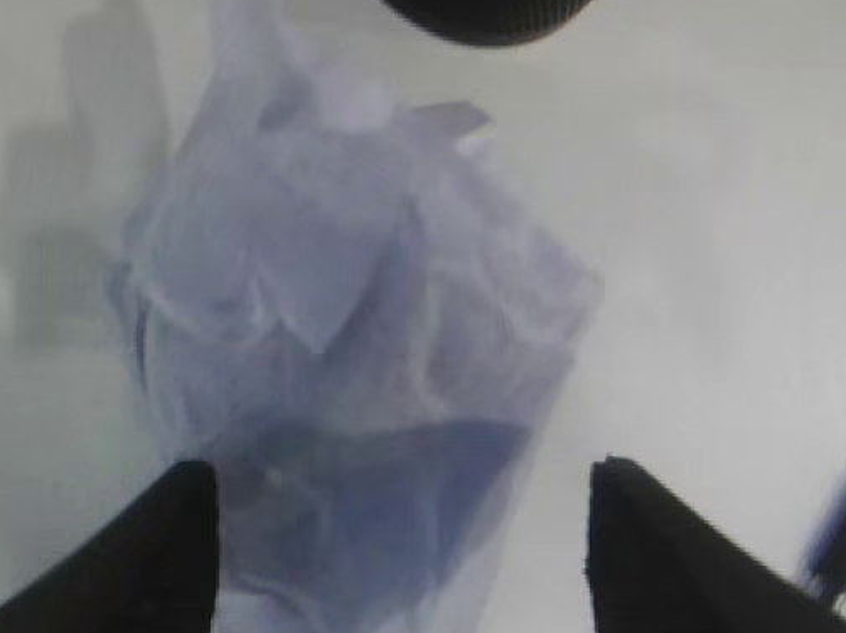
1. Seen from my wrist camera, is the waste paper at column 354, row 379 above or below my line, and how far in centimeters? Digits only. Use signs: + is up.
2
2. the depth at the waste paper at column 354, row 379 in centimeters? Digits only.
12
